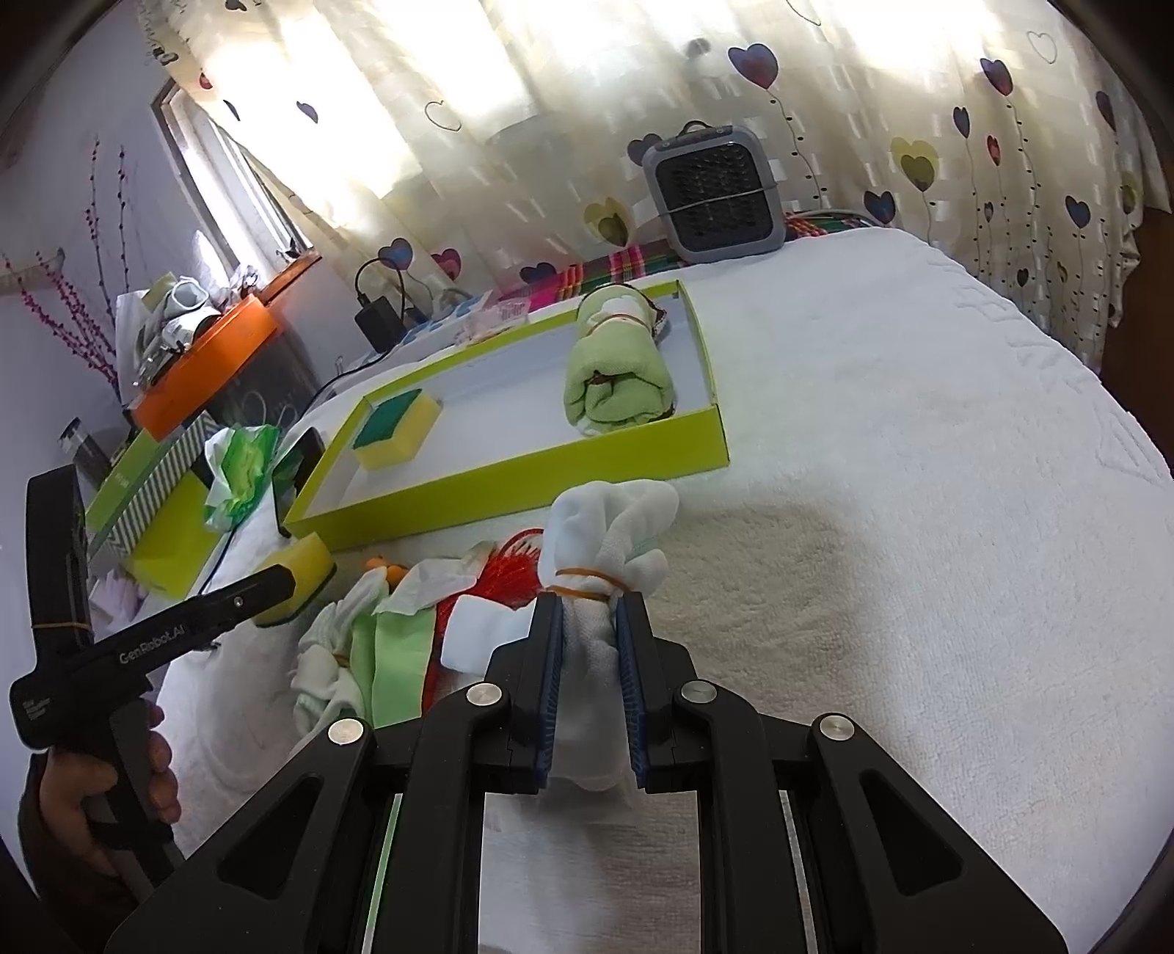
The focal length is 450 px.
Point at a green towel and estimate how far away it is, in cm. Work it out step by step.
Position in the image: (617, 372)
Edge pixels: (565, 386), (664, 362)
Size in pixels = √((664 − 565)² + (386 − 362)²) = 102 px
Real size ≈ 4.8 cm
Distance from the camera = focal length × real size ÷ size in pixels = 450 × 4.8 ÷ 102 = 21.2 cm
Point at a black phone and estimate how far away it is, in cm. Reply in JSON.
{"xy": [295, 468], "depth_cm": 38.7}
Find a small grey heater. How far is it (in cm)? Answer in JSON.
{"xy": [711, 180], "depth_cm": 32.7}
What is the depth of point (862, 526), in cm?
14.6
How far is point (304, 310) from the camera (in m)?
0.59
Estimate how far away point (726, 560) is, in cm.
16.2
